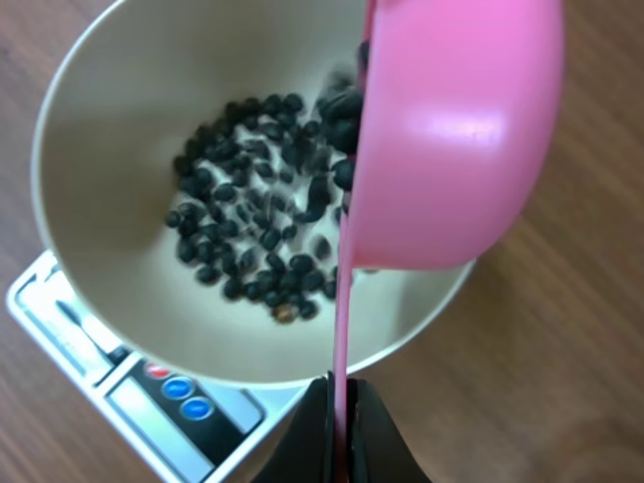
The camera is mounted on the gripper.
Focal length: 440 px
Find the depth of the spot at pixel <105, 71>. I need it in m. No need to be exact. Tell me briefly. The spot at pixel <105, 71> lies at roughly 0.18 meters from the camera.
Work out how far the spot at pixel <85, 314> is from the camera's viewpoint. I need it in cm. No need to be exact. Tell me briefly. The camera sees the spot at pixel <85, 314> at a depth of 23 centimeters.
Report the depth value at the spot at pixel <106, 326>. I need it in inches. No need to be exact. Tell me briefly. In this image, the depth of the spot at pixel <106, 326> is roughly 6 inches.
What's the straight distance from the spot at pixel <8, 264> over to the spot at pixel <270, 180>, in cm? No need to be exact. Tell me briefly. The distance from the spot at pixel <8, 264> to the spot at pixel <270, 180> is 16 centimeters.
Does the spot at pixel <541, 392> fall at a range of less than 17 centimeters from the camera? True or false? false
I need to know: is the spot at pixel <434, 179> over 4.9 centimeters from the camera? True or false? true
